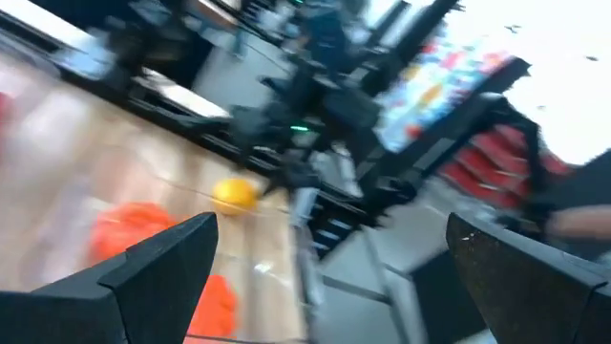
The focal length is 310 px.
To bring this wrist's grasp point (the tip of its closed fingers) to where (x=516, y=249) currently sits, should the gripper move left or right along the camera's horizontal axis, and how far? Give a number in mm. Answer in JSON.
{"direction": "right", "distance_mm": 42}

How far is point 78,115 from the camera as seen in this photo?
44.4 centimetres

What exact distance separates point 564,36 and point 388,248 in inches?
123.85

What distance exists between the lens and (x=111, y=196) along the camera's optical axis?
1.264 feet

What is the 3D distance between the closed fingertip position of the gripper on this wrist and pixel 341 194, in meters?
0.658

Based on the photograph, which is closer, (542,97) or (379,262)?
(379,262)

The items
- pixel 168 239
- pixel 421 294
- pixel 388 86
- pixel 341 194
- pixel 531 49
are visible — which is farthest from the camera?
pixel 531 49

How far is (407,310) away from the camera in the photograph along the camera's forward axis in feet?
7.454

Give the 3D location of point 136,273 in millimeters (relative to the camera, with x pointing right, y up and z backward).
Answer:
(-36, -21, -64)

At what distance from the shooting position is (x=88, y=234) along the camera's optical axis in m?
0.335

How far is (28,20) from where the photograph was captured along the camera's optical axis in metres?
0.506

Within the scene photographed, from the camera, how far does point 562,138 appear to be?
3525 millimetres

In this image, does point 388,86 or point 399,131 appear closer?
point 388,86

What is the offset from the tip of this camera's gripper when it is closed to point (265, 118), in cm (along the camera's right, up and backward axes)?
(-6.6, 9.4, -30.9)

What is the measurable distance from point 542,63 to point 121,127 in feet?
14.756

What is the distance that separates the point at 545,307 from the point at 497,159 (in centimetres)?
517.2

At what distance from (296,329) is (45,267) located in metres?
0.294

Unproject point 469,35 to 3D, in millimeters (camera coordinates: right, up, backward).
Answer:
(1447, 1241, -2740)

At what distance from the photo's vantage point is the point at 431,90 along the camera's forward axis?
2.813m

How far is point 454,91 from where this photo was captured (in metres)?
2.533

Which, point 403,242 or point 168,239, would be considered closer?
point 168,239

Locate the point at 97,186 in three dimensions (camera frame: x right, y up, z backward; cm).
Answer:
(-26.1, -1.5, -38.2)

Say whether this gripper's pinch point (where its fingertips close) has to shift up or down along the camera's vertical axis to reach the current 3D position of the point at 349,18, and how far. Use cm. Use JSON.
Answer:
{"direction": "up", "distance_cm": 21.5}

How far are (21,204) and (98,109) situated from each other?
21.4 cm

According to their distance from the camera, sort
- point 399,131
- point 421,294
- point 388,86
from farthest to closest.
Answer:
point 399,131 > point 421,294 > point 388,86

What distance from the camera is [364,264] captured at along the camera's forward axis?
2.357m

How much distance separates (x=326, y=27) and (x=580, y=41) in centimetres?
438.0
